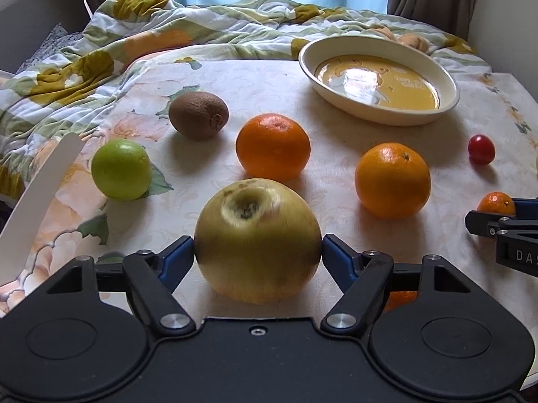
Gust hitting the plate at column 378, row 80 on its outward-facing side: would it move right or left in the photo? left
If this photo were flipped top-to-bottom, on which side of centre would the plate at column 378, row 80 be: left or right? right
